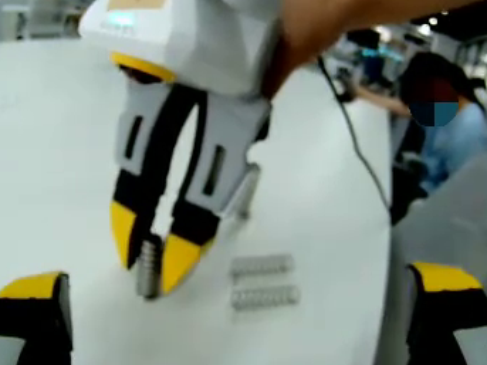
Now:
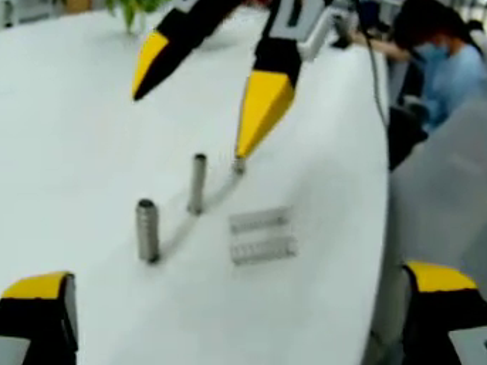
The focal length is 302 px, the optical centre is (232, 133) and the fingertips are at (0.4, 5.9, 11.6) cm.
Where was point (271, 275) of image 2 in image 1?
[272, 321]
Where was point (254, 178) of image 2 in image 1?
[259, 223]
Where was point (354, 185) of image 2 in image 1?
[356, 237]
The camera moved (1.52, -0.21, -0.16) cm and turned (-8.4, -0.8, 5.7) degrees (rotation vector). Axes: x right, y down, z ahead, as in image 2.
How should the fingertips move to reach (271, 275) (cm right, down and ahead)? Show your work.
Match in image 1: (272, 321)
Lens distortion: too large to triangulate
Depth by eye ~ 21.1 cm
Right of the camera ~ 3.0 cm
Down from the camera ~ 10.9 cm
From the fingertips = (right, down, depth) - fingertips = (3.0, 10.9, 21.1) - (0.4, 5.9, 11.6) = (2.6, 5.0, 9.5) cm
Would the fingertips close on that exact spot? no
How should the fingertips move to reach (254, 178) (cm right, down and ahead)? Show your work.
Match in image 1: (259, 223)
Lens distortion: small
With the camera's turn undone = (259, 223) rotated by (8.4, 0.8, -5.7) degrees = (269, 173)
Parallax in x = 269 - 254 = 15 px
Pixels from centre = 269 - 232 = 37 px
Depth = (focal length * move right - pixels from centre * move ahead) / parallax = (302 * 1.52 - 37 * (-0.16)) / 15 = (459.04 - (-5.92)) / 15 = 464.96 / 15 = 31.0 cm
Right of the camera = (x - centre x) * depth / focal length = (254 - 232) * 31.0 / 302 = 2.3 cm
Down from the camera = (y - centre y) * depth / focal length = (178 - 133) * 31.0 / 302 = 4.6 cm
From the fingertips = (right, down, depth) - fingertips = (2.3, 4.6, 31.0) - (0.4, 5.9, 11.6) = (1.9, -1.3, 19.4) cm
Would the fingertips close on that exact spot? no
